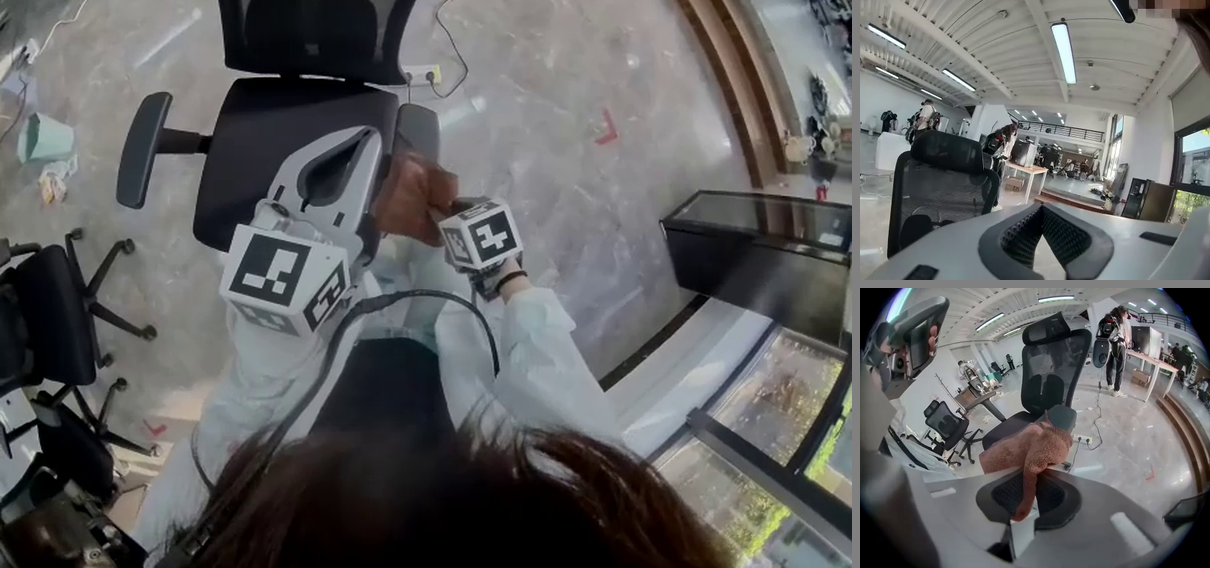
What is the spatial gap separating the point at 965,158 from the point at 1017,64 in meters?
2.68

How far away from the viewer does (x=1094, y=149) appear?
15.568 feet

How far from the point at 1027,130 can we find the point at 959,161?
193.73 inches

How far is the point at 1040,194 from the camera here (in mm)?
2626

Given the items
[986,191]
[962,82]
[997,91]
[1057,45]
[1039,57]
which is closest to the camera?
[986,191]

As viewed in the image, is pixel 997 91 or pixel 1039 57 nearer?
pixel 1039 57

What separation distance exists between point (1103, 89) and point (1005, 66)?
8.194 ft

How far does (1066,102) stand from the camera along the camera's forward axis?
3.13 metres

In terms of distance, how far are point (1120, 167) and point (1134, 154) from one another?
69.9 cm

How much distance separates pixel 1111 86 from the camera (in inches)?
84.77

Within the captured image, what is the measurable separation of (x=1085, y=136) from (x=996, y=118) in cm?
415.5

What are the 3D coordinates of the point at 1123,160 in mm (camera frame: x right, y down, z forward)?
(2741, 590, 2842)

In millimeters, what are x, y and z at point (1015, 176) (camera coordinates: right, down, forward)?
(-601, 1083, 3185)

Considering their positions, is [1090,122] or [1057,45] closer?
[1057,45]

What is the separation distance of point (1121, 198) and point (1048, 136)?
12.351 ft

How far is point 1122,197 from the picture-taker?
2.10 meters

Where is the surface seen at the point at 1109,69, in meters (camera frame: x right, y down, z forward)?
(1.418, -1.418, 1.729)

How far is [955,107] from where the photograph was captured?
15.388 ft

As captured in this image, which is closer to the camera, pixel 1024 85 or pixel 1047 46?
pixel 1047 46

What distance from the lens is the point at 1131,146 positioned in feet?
8.19

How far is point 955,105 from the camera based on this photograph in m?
4.61

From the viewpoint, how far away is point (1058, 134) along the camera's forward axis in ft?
16.58

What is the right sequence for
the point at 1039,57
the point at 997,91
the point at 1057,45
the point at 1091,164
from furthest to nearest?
the point at 1091,164, the point at 997,91, the point at 1039,57, the point at 1057,45
